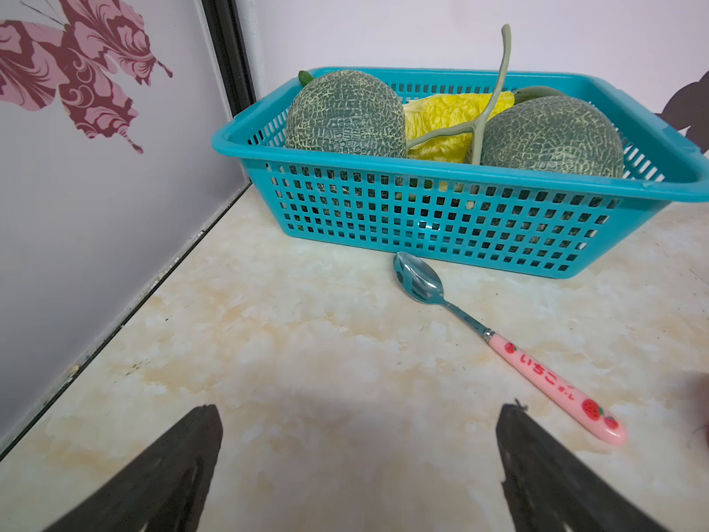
1. How far is the spot at (247,149) from me, looking through this camera?
8.8in
2. How far would I have to move to get from the spot at (107,288) to the spot at (556,443) in a straight line?
14.1in
3. Which is closer to the camera if you compare the spot at (441,433) and the spot at (107,288)?
the spot at (441,433)
4. Of the two, the spot at (453,129) and the spot at (454,468), which is closest to the camera?
the spot at (454,468)
